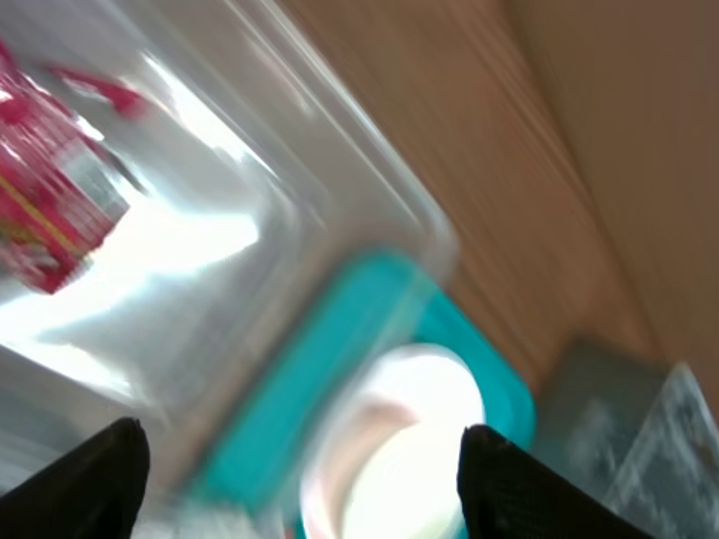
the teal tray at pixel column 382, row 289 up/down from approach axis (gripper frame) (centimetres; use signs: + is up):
-10.3
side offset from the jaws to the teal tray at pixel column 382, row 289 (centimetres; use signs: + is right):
5.8
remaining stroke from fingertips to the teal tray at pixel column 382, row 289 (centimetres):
25.2
